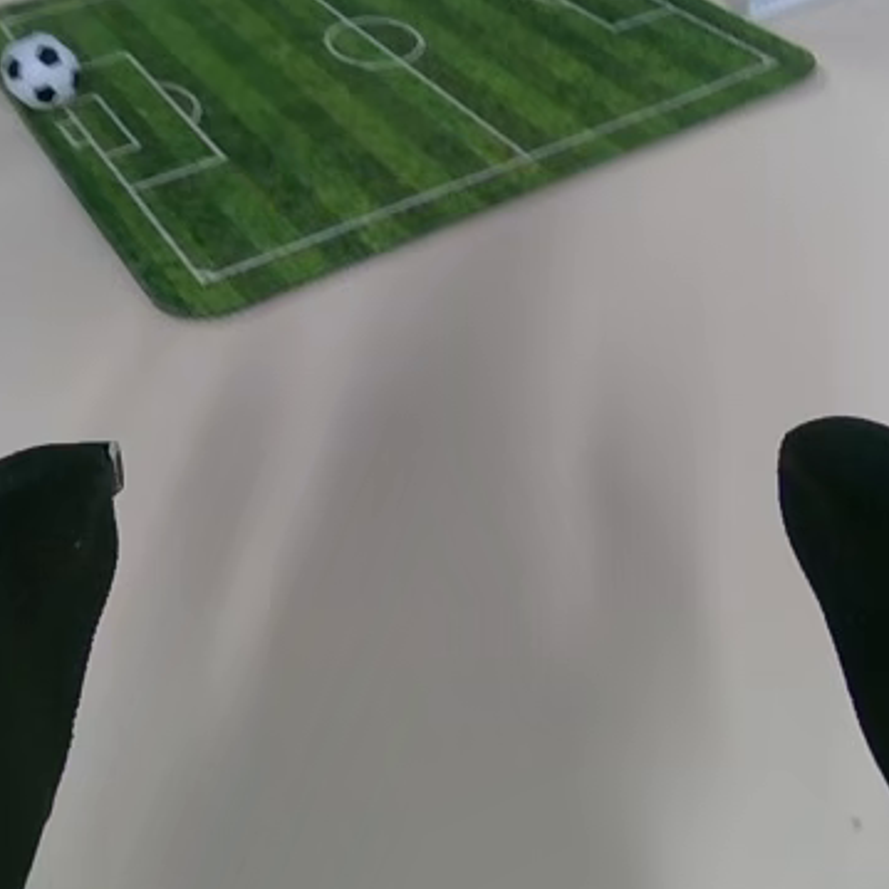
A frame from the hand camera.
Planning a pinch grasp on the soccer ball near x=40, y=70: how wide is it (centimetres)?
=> About 2.4 centimetres.
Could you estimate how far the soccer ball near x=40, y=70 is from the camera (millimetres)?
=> About 306 millimetres.
